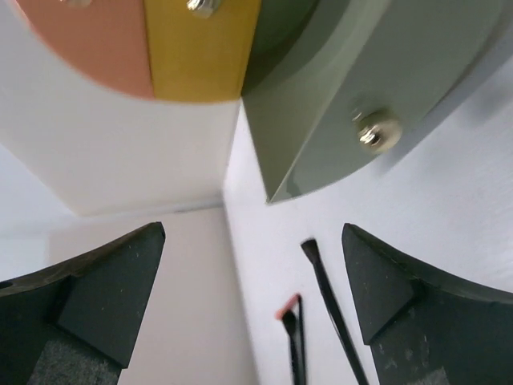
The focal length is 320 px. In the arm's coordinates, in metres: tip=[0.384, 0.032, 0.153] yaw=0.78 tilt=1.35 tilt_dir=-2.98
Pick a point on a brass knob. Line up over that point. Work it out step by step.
Brass knob: pixel (380, 130)
Going straight down, the gripper lands at: (477, 207)
Offset right in the picture ≈ -0.015 m
Offset up in the picture ≈ 0.044 m
Picture right, in the arm's axes = (cos(yaw), sin(yaw)) = (cos(0.78), sin(0.78)) = (0.711, 0.703)
Picture up, in the arm's axes = (-sin(yaw), cos(yaw)) = (-0.703, 0.711)
Move = offset right × picture right + offset up × picture up = -0.015 × (0.711, 0.703) + 0.044 × (-0.703, 0.711) = (-0.042, 0.021) m
Goal = tip + move = (0.384, 0.032) + (-0.042, 0.021) = (0.342, 0.053) m
Distance to move = √((-0.042)² + 0.021²) = 0.047 m
Lined up to begin with (within 0.02 m)? 0.047 ≥ 0.02, so no
